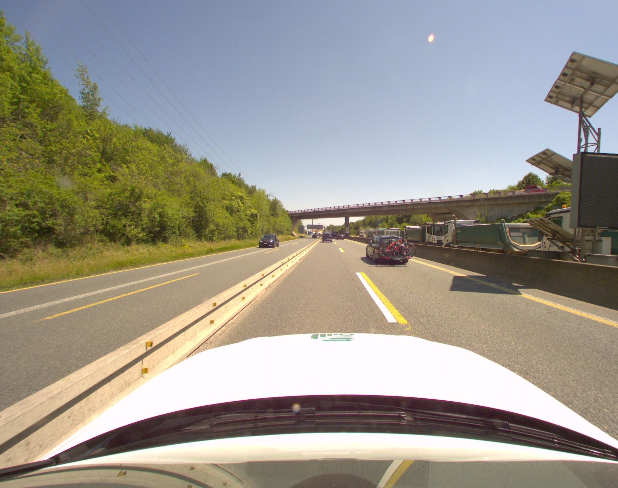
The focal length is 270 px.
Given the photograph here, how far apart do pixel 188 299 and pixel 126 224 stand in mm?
14374

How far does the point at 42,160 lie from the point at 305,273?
54.9 feet

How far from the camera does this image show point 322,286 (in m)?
7.82

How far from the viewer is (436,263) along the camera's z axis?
12912 mm

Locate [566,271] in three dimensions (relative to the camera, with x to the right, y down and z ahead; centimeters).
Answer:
(651, 69, 633)

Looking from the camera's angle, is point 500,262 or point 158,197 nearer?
point 500,262

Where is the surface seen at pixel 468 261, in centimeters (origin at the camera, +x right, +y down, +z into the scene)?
(687, 75, 1104)

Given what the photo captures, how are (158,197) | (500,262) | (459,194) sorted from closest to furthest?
(500,262) < (158,197) < (459,194)

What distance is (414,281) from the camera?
8094 mm

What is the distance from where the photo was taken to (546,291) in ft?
21.3

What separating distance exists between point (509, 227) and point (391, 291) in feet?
38.2

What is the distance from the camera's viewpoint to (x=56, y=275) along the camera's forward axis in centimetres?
1052

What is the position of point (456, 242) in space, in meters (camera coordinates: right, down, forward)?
(11.34, -0.13, 19.76)

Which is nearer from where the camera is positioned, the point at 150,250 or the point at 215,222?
the point at 150,250

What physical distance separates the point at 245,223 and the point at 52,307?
3375 centimetres

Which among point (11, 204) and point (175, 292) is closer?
point (175, 292)

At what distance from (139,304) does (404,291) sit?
6.32m

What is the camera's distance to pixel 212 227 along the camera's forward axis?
3039cm

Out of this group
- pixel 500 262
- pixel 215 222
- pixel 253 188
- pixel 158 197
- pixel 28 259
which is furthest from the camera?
pixel 253 188

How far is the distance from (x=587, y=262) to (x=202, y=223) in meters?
29.3

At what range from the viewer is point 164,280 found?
31.5 feet

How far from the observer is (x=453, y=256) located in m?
12.5

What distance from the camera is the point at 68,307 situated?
619 centimetres
